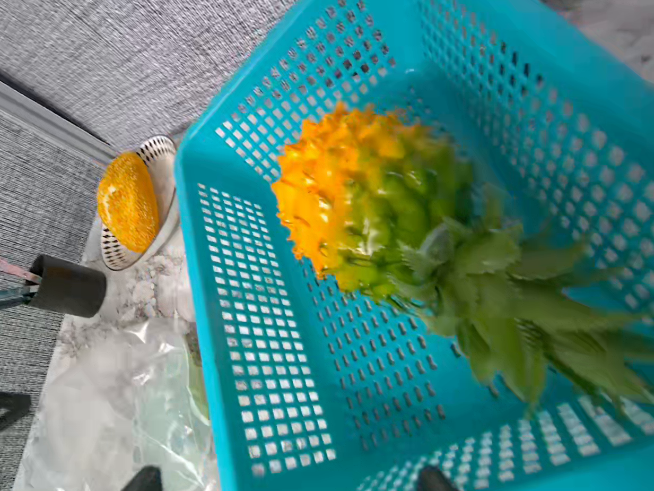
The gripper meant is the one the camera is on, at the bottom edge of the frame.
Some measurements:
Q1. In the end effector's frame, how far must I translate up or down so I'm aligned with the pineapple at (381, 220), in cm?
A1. 3.1 centimeters up

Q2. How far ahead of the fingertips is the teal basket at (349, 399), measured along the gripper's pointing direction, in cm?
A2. 16.5 centimeters

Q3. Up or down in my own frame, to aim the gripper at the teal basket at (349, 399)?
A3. down

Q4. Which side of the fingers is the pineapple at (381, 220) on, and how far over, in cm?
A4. 4.9 centimeters to the right

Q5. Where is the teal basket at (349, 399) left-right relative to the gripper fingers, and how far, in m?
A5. 0.049 meters to the right

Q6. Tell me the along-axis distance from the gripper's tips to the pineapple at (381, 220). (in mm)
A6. 129 millimeters

